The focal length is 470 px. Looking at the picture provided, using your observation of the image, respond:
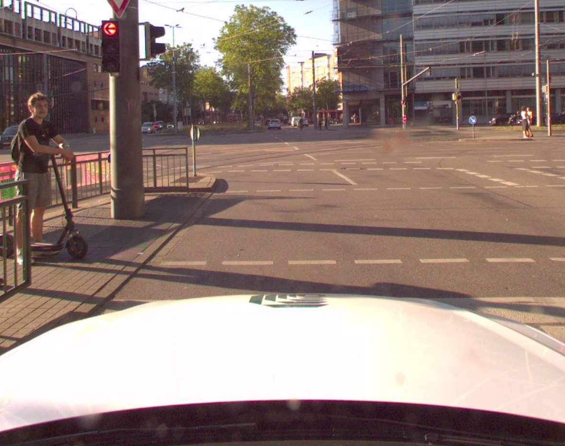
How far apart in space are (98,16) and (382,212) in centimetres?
545

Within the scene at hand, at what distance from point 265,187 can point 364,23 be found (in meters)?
55.9

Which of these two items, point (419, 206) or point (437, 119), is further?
point (437, 119)

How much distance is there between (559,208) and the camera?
308 inches

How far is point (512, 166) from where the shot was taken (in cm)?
1397

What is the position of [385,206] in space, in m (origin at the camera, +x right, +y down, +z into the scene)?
(1.80, -0.31, 8.30)

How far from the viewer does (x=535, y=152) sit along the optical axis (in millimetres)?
18005

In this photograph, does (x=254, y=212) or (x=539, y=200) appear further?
(x=539, y=200)

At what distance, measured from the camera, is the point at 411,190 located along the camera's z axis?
999 cm

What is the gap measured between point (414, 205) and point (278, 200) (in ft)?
7.95

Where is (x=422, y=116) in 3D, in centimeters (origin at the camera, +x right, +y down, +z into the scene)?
(1857, -1379, 6062)

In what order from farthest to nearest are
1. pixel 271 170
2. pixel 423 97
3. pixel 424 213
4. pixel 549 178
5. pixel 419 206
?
pixel 423 97 > pixel 271 170 > pixel 549 178 > pixel 419 206 > pixel 424 213

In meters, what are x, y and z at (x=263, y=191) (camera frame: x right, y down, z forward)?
(-0.41, -0.69, 10.18)

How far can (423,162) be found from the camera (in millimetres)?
15348

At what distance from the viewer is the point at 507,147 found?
20332 millimetres

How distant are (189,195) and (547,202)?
6.64 m

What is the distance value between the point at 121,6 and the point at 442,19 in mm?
57719

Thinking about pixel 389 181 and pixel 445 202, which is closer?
pixel 445 202

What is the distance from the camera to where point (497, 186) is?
10.3 m

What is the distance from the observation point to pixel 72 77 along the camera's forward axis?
72.0 m

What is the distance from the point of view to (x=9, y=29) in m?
61.8

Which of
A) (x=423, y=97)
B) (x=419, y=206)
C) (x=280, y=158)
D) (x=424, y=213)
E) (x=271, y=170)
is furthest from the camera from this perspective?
(x=423, y=97)

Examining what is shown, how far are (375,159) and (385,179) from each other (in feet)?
17.1
